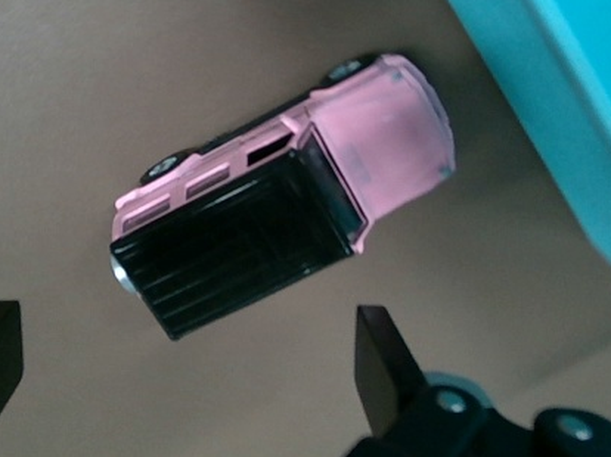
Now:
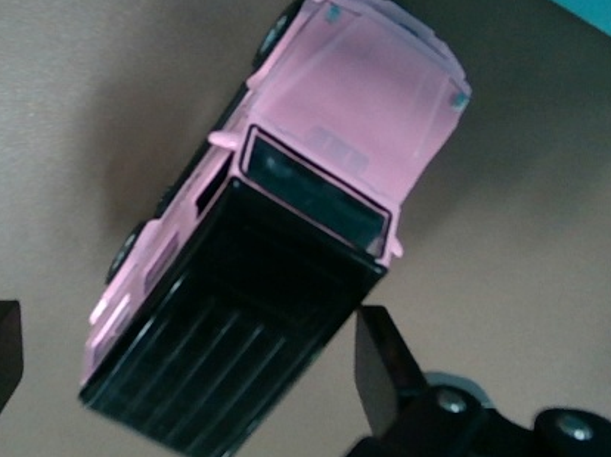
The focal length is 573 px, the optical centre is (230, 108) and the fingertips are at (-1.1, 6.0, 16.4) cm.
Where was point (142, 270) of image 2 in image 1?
[185, 183]
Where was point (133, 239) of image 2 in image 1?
[175, 161]
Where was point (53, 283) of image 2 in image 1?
[79, 170]
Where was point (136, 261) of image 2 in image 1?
[179, 176]
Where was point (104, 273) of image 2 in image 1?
[135, 176]
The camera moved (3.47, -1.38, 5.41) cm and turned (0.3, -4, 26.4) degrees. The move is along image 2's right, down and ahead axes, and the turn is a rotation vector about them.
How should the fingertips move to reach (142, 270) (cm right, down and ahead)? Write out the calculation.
Match in image 1: (185, 183)
Lens distortion: small
Corrected for the turn = (185, 183) rotated by (-0.3, 4, -26.4) degrees = (262, 189)
Shift in x = 262 - 142 = 120 px
Pixels from centre = 262 - 230 = 32 px
Depth = (focal length * move right - pixels from centre * move ahead) / shift = (573 * 3.47 - 32 * 5.41) / 120 = (1988.31 - 173.12) / 120 = 1815.19 / 120 = 15.1 cm
Right of the camera = (x - centre x) * depth / focal length = (142 - 230) * 15.1 / 573 = -2.3 cm
Down from the camera = (y - centre y) * depth / focal length = (270 - 108) * 15.1 / 573 = 4.3 cm
From the fingertips = (right, down, depth) - fingertips = (-2.3, 4.3, 15.1) - (-1.1, 6.0, 16.4) = (-1.2, -1.7, -1.3) cm
If I closed now, would that point be between the fingertips? maybe
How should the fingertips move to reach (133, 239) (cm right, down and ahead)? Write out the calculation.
Match in image 1: (175, 161)
Lens distortion: small
Corrected for the turn = (175, 161) rotated by (-0.3, 4, -26.4) degrees = (244, 174)
Shift in x = 244 - 133 = 111 px
Pixels from centre = 244 - 230 = 14 px
Depth = (focal length * move right - pixels from centre * move ahead) / shift = (573 * 3.47 - 14 * 5.41) / 111 = (1988.31 - 75.74) / 111 = 1912.57 / 111 = 17.2 cm
Right of the camera = (x - centre x) * depth / focal length = (133 - 230) * 17.2 / 573 = -2.9 cm
Down from the camera = (y - centre y) * depth / focal length = (239 - 108) * 17.2 / 573 = 3.9 cm
From the fingertips = (right, down, depth) - fingertips = (-2.9, 3.9, 17.2) - (-1.1, 6.0, 16.4) = (-1.8, -2.1, 0.8) cm
If I closed now, would that point be between the fingertips? no
